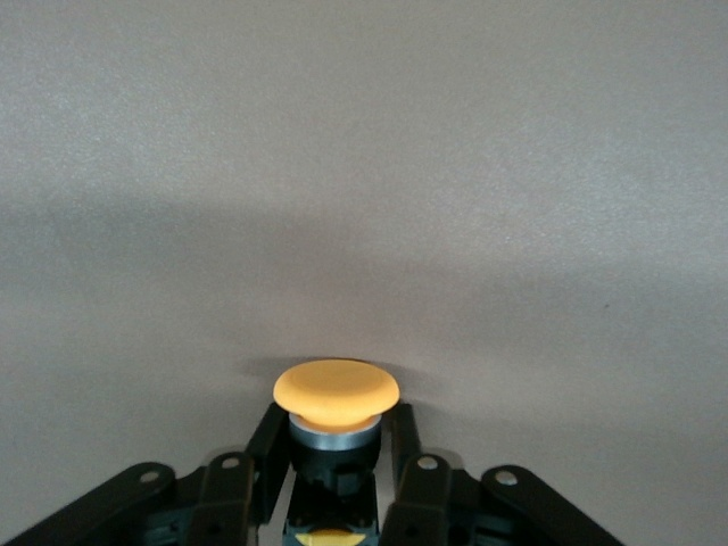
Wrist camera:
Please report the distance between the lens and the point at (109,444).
About 15.6 cm
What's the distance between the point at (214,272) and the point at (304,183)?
About 4.2 cm
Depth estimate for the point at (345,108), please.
About 14.0 cm
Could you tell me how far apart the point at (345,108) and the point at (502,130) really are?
About 5.1 cm
